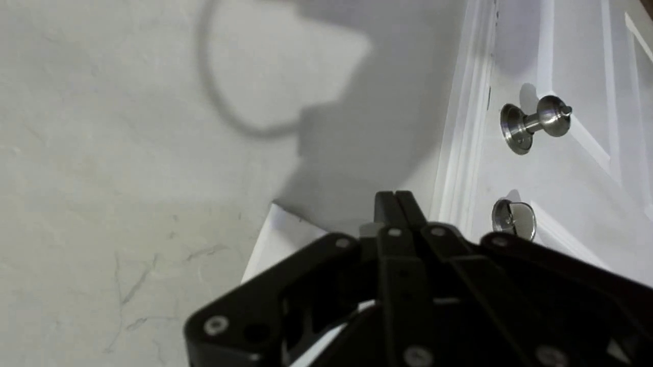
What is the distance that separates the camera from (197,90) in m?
0.250

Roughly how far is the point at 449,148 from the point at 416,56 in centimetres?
10.3

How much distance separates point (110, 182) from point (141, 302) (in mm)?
68

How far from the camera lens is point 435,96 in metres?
0.402

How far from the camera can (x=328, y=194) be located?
297 mm

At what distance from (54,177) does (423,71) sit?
335 mm

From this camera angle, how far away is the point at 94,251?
0.197m

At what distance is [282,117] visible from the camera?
282mm

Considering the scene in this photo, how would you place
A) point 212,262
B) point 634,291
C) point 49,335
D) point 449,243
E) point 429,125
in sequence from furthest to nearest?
point 429,125, point 212,262, point 49,335, point 449,243, point 634,291

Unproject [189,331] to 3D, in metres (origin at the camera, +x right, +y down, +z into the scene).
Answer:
(-0.031, 0.033, 0.084)

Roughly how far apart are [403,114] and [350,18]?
10.2cm

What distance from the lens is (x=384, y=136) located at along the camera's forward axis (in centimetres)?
34.3

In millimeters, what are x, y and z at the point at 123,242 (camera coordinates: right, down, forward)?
(-112, 31, 205)

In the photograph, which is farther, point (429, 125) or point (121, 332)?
point (429, 125)

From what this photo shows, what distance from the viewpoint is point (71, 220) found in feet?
0.636

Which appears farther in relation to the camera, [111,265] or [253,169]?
[253,169]

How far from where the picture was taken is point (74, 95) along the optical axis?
0.210 m

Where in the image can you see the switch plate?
(283,231)
